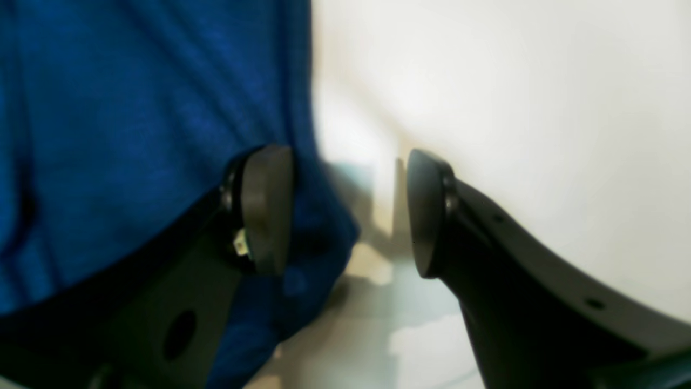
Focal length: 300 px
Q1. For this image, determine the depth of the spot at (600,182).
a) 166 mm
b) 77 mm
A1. a) 166 mm

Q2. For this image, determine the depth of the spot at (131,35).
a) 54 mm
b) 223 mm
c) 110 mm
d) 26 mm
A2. c) 110 mm

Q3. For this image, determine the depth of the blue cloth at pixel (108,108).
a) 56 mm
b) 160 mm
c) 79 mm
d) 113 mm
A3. d) 113 mm

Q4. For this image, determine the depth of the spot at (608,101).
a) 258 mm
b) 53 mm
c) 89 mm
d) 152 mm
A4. d) 152 mm

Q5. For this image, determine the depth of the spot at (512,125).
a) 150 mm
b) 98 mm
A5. a) 150 mm

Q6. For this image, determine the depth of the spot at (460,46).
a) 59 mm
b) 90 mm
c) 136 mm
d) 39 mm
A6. c) 136 mm

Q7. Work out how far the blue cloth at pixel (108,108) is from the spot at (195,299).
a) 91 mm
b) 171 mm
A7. a) 91 mm

